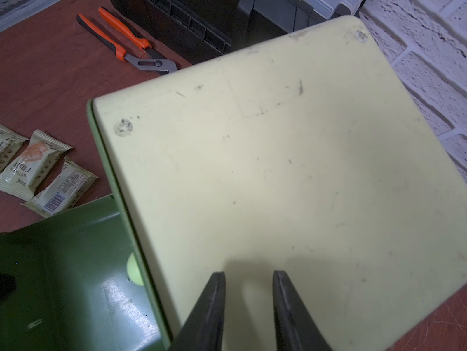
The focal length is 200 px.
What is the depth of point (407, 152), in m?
0.13
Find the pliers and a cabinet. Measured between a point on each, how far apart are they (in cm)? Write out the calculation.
Pliers: at (121, 53), depth ≈ 34.8 cm
Cabinet: at (283, 152), depth ≈ 12.0 cm
Offset in the image plane ≈ 31.3 cm
Depth offset = 34.8 − 12.0 = 22.8 cm
Distance = √(offset in the image plane² + depth offset²) = √(31.3² + 22.8²) = 38.7 cm
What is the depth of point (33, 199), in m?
0.27
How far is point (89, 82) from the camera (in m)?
0.34
